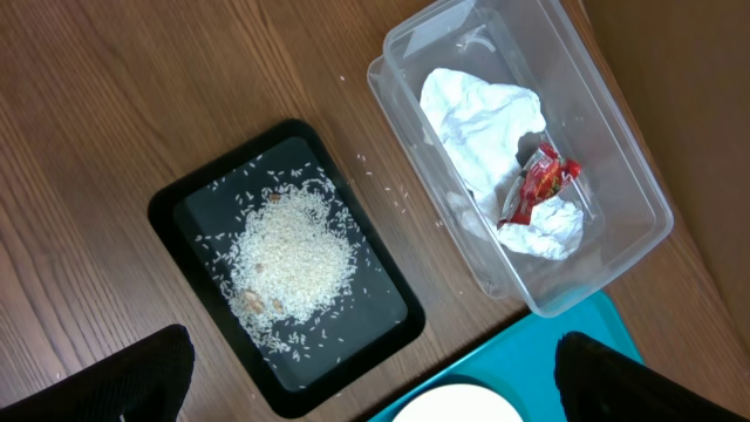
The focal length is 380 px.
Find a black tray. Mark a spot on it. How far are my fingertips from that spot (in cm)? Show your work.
Where the fingertips would meet: at (373, 347), depth ≈ 9.5 cm
Black tray: at (193, 209), depth ≈ 40.8 cm
Forward = object depth - fingertip depth = 40.8 - 9.5 = 31.3 cm
Right of the fingertips ≈ -19.7 cm
Down from the fingertips ≈ -3.8 cm
Distance = √(forward² + right² + down²) = √(31.3² + (-19.7)² + (-3.8)²) = 37.2 cm
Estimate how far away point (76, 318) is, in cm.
38.7
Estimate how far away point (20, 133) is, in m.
0.384
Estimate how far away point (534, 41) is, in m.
0.427
